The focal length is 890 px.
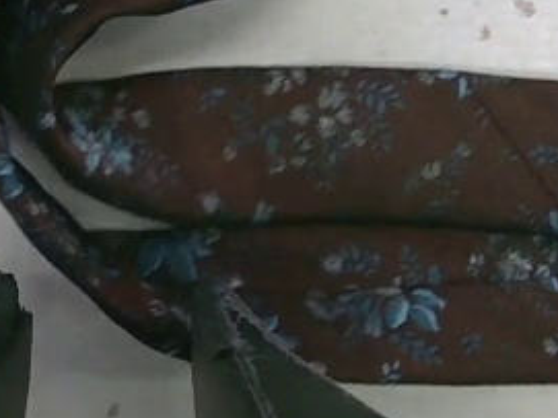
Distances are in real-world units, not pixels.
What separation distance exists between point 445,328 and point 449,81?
50 millimetres

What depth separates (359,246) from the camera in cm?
18.3

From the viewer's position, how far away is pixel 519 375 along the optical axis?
0.195 meters

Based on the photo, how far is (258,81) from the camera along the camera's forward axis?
174 millimetres

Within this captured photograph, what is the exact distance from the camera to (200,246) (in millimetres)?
172

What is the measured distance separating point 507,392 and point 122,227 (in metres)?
0.093

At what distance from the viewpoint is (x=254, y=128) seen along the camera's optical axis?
17.0 cm

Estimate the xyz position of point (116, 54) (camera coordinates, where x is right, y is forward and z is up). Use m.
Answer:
(-0.033, 0.175, 0.031)

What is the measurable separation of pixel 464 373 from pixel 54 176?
93mm

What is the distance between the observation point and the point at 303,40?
0.187 meters

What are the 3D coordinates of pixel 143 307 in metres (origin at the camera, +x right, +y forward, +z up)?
(-0.025, 0.158, -0.018)

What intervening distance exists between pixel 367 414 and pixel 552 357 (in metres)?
0.116

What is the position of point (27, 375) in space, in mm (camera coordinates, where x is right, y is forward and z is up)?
(-47, 162, -31)

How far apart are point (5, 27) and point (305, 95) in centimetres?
5.9

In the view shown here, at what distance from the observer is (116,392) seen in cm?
17.8

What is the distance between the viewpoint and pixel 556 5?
0.204m

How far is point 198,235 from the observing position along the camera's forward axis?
0.564 ft
